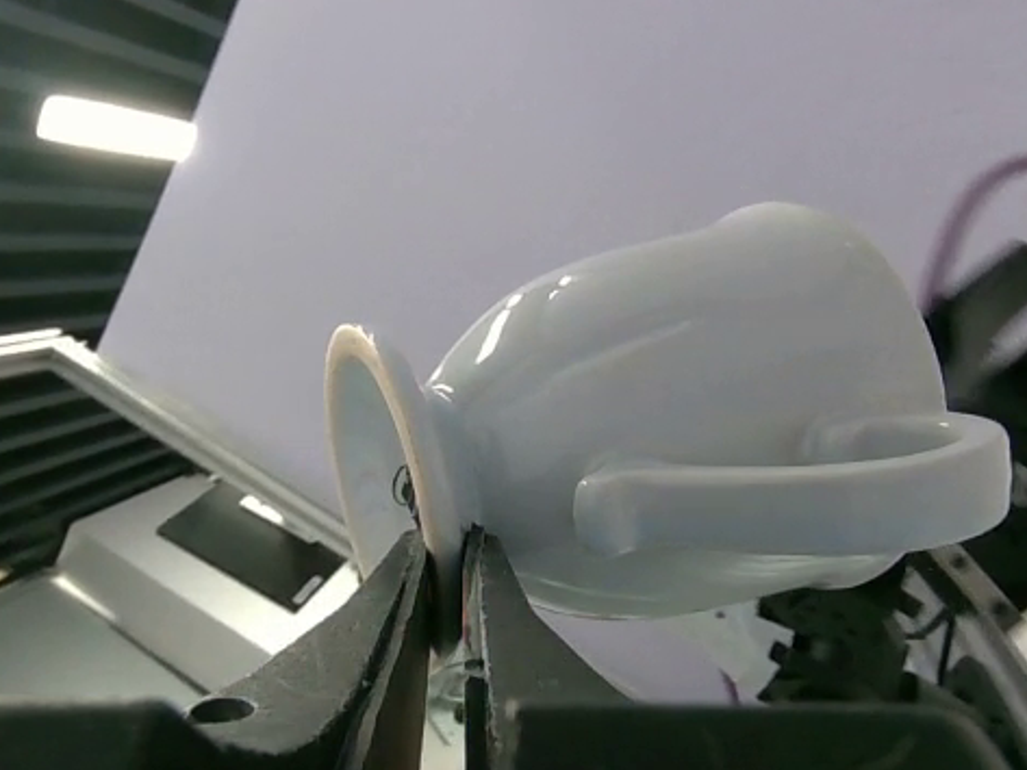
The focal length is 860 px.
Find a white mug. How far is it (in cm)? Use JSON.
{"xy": [702, 428], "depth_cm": 15.4}
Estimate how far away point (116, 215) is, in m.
2.998
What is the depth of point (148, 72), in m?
2.693
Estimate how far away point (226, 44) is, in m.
0.874
